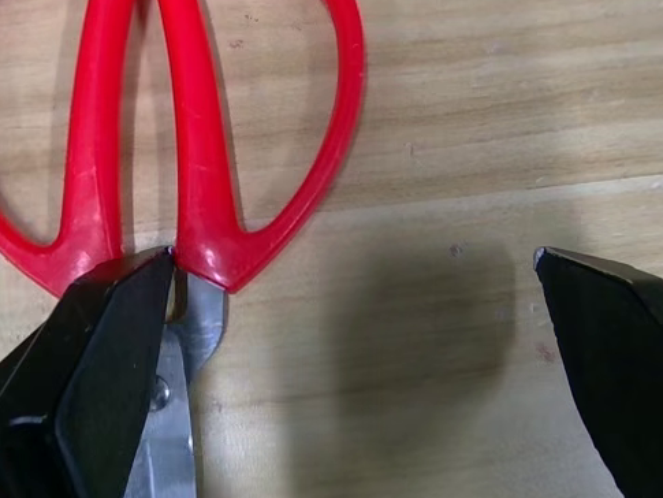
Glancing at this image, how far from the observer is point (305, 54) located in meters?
0.117

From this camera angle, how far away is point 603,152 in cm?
12.2

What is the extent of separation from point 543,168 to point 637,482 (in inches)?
2.65

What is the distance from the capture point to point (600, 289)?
8.6cm

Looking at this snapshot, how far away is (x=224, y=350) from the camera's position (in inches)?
4.25

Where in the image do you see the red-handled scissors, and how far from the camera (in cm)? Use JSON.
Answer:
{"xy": [100, 86], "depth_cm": 10.1}

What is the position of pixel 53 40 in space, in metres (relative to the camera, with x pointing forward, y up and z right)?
(0.111, 0.045, -0.059)

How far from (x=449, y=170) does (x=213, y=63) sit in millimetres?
56

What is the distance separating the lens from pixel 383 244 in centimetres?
11.5

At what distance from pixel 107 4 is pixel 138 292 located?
6.0 centimetres

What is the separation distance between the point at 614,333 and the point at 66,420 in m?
0.076

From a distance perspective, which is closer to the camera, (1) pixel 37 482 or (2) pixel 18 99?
(1) pixel 37 482

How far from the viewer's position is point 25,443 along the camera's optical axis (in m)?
0.059

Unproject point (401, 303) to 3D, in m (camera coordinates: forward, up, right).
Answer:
(0.114, -0.011, 0.015)

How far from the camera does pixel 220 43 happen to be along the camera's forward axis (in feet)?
0.381

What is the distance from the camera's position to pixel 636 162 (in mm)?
123

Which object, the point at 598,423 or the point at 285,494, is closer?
the point at 598,423
